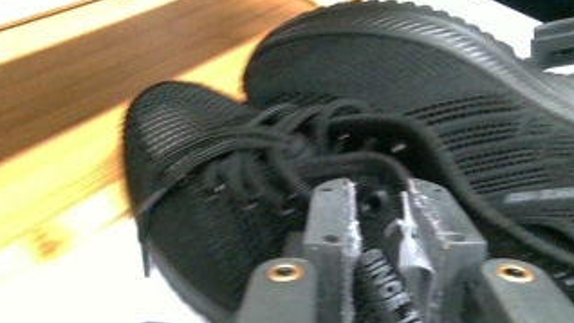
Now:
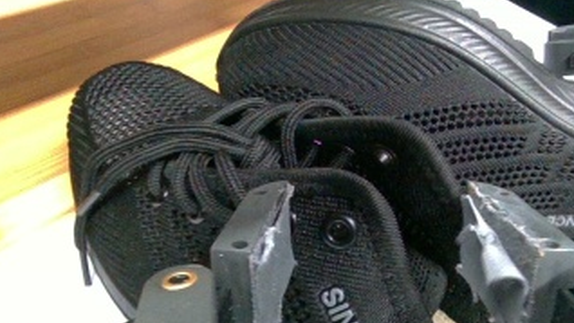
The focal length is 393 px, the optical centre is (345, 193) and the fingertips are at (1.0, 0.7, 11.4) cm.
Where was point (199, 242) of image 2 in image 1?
[255, 224]
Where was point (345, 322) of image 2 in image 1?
[382, 275]
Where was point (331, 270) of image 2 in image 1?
[368, 234]
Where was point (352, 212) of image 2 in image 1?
[384, 185]
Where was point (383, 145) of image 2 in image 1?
[399, 135]
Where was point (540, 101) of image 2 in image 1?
[529, 90]
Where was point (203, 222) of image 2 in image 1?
[258, 206]
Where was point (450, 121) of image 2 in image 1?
[452, 113]
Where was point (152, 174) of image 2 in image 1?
[208, 171]
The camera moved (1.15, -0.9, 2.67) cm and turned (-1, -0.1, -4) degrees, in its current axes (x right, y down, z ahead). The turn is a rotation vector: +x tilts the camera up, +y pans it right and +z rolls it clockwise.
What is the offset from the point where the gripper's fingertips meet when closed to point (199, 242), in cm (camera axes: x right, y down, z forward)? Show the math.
Same point in image 1: (255, 224)
Lens distortion: small
Without the rotation = (255, 224) rotated by (1, 0.1, 4) degrees = (254, 211)
Disparity in x = 254 - 199 = 55 px
Pixels from centre = 254 - 345 = -91 px
Depth = (focal length · move right - pixels from centre · move ahead) / disparity = (393 · 1.15 - (-91) · 2.67) / 55 = (451.95 - (-242.97)) / 55 = 694.92 / 55 = 12.6 cm
Right of the camera = (x - centre x) · depth / focal length = (199 - 345) · 12.6 / 393 = -4.7 cm
Down from the camera = (y - centre y) · depth / focal length = (242 - 193) · 12.6 / 393 = 1.6 cm
From the fingertips = (right, down, depth) - fingertips = (-4.7, 1.6, 12.6) - (1.0, 0.7, 11.4) = (-5.7, 0.9, 1.2) cm
If I closed now, would that point be between the fingertips? no
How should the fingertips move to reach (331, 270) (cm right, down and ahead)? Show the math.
Same point in image 1: (368, 234)
Lens distortion: small
Without the rotation = (368, 234) rotated by (1, 0.1, 4) degrees = (366, 229)
Disparity in y = 229 - 270 = -41 px
Pixels from centre = 229 - 193 = 36 px
Depth = (focal length · move down - pixels from centre · move ahead) / disparity = (393 · (-0.9) - 36 · 2.67) / (-41) = (-353.7 - 96.12) / (-41) = -449.82 / (-41) = 11.0 cm
Right of the camera = (x - centre x) · depth / focal length = (331 - 345) · 11.0 / 393 = -0.4 cm
Down from the camera = (y - centre y) · depth / focal length = (270 - 193) · 11.0 / 393 = 2.2 cm
From the fingertips = (right, down, depth) - fingertips = (-0.4, 2.2, 11.0) - (1.0, 0.7, 11.4) = (-1.4, 1.5, -0.4) cm
If I closed now, would that point be between the fingertips? maybe
